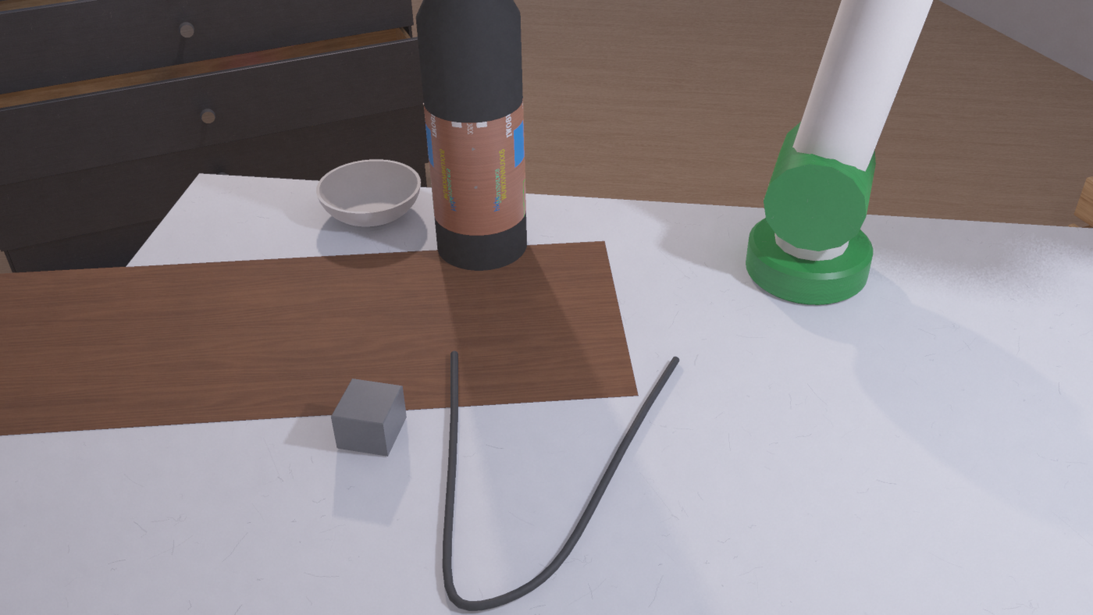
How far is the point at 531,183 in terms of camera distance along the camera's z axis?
2.798 metres

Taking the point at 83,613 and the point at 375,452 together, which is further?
the point at 375,452

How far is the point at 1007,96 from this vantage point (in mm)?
3168

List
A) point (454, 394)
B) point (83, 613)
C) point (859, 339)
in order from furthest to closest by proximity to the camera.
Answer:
point (859, 339), point (454, 394), point (83, 613)

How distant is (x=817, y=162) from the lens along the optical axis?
33.75 inches

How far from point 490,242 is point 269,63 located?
119.3 cm

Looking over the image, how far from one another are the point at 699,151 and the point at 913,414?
2172mm

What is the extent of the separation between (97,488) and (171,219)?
0.369 m

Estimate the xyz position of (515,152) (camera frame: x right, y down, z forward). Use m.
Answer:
(-0.027, -0.138, 0.924)

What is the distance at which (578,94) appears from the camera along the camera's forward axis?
10.541 ft

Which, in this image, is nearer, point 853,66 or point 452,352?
point 853,66

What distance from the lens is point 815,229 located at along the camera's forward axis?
890 millimetres

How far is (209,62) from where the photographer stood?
6.874 ft

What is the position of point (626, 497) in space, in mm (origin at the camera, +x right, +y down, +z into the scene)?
(58, 138, 754)

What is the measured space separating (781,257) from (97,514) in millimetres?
598

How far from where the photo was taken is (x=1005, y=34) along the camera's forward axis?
11.581 feet

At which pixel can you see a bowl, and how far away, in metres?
(368,192), 1.083 metres

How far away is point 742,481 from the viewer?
0.764 m
